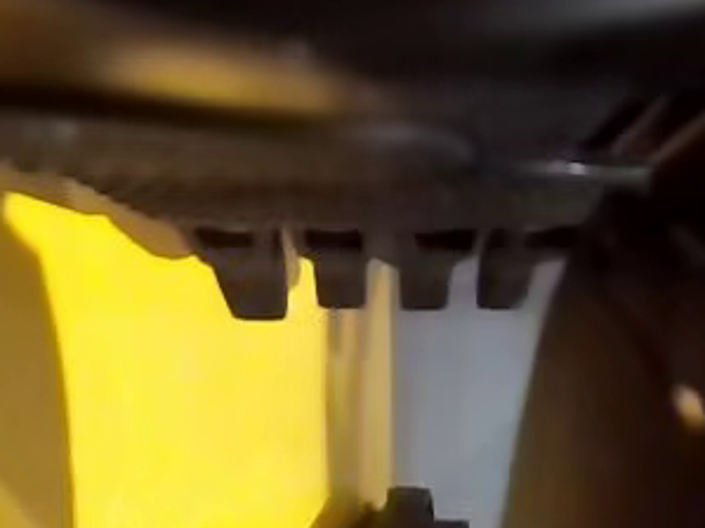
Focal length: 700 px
Pixel (76, 357) is at a depth of 11.0 centimetres.
The z-distance from the camera to pixel (647, 383) is 5.1 centimetres.
Pixel (394, 208) sits 7.2 centimetres from the camera.
